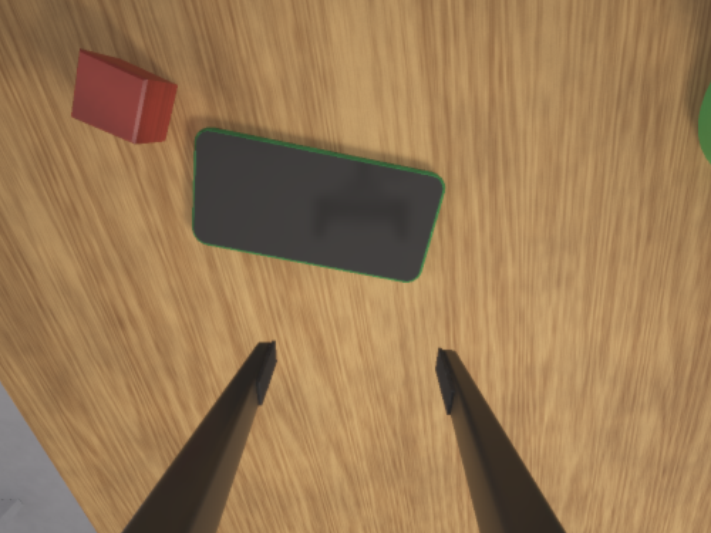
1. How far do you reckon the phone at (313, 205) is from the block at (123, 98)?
11.4 centimeters
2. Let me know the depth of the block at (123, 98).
18.3 centimeters
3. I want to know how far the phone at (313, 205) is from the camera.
22.9 centimeters
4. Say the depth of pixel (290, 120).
21.7 centimeters
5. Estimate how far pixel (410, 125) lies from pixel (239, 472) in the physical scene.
33.0 centimeters
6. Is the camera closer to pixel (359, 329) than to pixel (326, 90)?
no
